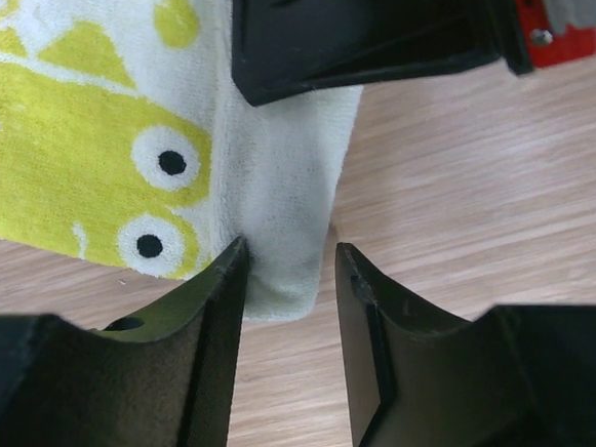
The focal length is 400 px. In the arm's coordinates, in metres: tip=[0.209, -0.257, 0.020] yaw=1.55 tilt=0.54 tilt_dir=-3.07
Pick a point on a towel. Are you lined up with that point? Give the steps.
Towel: at (125, 155)
Spot straight below the gripper: (294, 249)
Error right in the image ≈ -0.060 m
Error up in the image ≈ 0.036 m
Image right, in the arm's axes = (cos(yaw), sin(yaw)) = (cos(1.55), sin(1.55)) = (0.021, 1.000)
Image up, in the arm's axes = (-sin(yaw), cos(yaw)) = (-1.000, 0.021)
Move = error right * image right + error up * image up = -0.060 * (0.021, 1.000) + 0.036 * (-1.000, 0.021) = (-0.037, -0.059) m
Goal = tip + move = (0.209, -0.257) + (-0.037, -0.059) = (0.172, -0.316) m
Length of the move = sqrt((-0.037)^2 + (-0.059)^2) = 0.070 m
Lined up (within 0.02 m)? 0.070 >= 0.02, so no
